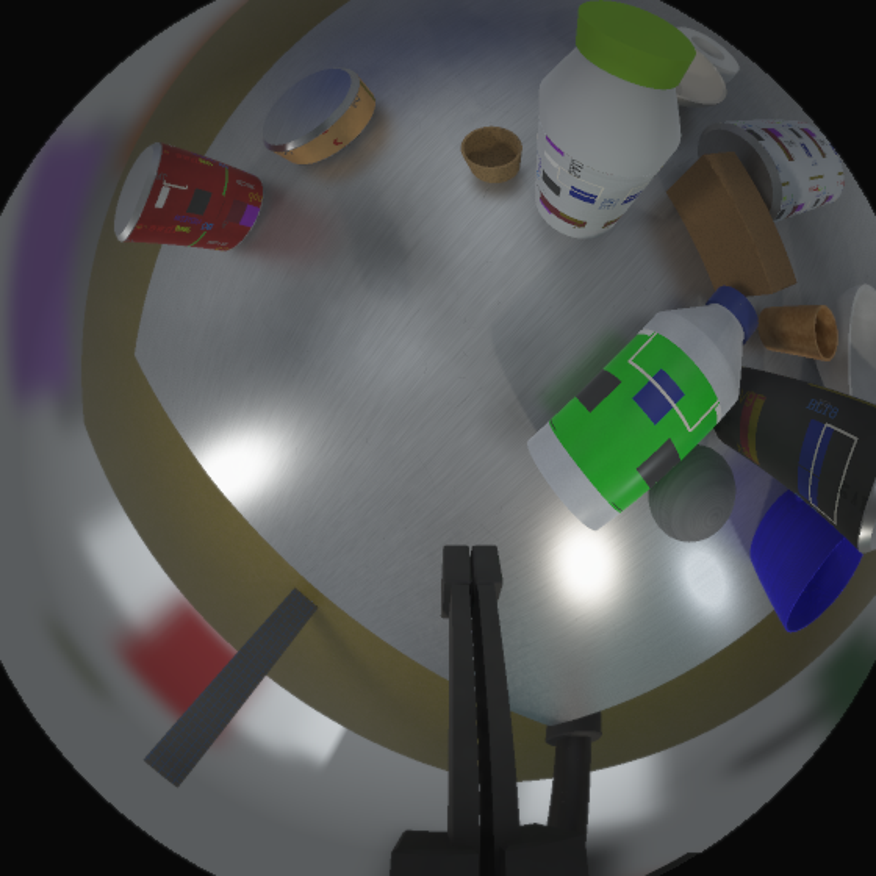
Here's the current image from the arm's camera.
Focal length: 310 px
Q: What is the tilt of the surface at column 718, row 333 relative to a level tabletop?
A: 39°
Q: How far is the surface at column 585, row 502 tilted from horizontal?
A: 0°
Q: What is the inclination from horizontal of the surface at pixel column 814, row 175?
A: 29°
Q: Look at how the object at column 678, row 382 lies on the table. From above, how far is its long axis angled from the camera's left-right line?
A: 48°
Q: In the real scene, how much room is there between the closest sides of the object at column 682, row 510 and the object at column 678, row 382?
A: 4 millimetres
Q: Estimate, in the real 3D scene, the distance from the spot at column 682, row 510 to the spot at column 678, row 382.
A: 68 millimetres
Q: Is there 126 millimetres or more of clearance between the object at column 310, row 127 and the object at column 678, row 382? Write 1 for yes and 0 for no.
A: 1
